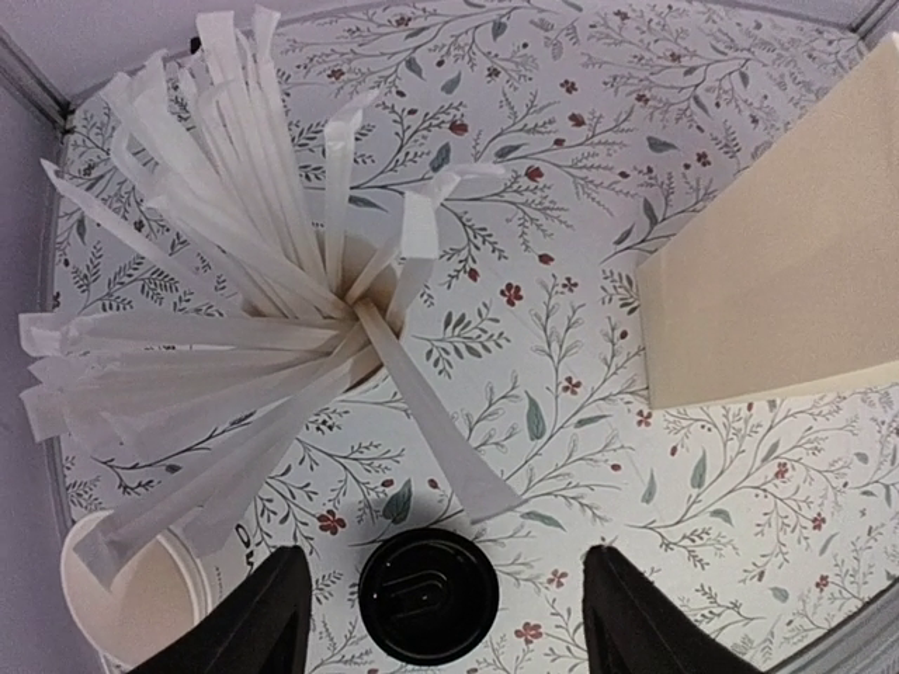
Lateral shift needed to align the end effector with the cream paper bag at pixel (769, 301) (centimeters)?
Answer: right: 16cm
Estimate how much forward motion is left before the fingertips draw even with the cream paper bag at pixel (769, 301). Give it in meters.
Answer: 0.12m
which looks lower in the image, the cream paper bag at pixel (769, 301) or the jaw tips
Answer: the jaw tips
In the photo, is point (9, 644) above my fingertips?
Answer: no
